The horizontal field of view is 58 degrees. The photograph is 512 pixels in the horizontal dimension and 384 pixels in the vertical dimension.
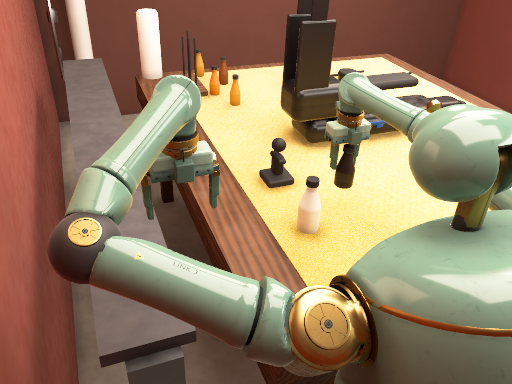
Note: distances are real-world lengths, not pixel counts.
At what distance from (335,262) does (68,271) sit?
749 millimetres

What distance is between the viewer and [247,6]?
3548mm

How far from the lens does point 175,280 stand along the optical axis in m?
0.560

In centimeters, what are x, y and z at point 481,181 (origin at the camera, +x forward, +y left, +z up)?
(56.7, -27.6, 1.3)

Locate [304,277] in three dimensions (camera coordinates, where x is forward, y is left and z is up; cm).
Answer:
(111.7, -11.7, -20.6)

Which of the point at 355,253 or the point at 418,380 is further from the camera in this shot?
the point at 355,253

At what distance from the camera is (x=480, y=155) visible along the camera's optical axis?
55.6 centimetres

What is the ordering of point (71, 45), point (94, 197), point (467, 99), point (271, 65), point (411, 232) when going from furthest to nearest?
point (71, 45) > point (271, 65) > point (467, 99) > point (411, 232) > point (94, 197)

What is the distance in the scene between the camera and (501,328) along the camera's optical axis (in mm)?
487

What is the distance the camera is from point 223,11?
3502 millimetres

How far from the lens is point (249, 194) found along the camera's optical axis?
55.74 inches

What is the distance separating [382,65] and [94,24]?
1998 millimetres

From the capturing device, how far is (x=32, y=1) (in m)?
2.909

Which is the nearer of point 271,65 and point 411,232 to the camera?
point 411,232

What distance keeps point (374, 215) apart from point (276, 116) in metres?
0.737

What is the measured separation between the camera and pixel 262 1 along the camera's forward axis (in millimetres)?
3571

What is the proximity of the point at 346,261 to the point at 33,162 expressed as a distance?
3.404 ft

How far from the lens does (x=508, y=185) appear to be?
592 mm

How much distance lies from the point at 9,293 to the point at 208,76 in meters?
1.679

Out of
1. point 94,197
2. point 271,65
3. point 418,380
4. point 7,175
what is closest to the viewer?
point 418,380

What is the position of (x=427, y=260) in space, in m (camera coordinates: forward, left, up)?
(0.563, -0.209, -0.083)

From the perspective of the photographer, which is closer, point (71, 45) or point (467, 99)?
point (467, 99)

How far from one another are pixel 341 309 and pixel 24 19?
7.008ft
